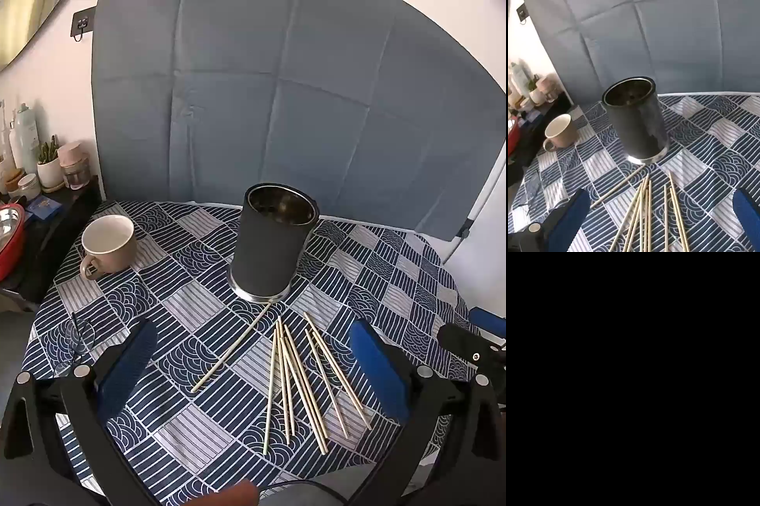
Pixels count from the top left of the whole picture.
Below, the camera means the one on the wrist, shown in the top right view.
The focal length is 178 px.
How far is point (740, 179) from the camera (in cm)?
32.9
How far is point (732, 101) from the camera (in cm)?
49.4
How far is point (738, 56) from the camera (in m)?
0.419
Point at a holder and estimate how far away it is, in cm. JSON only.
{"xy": [636, 124], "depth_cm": 33.0}
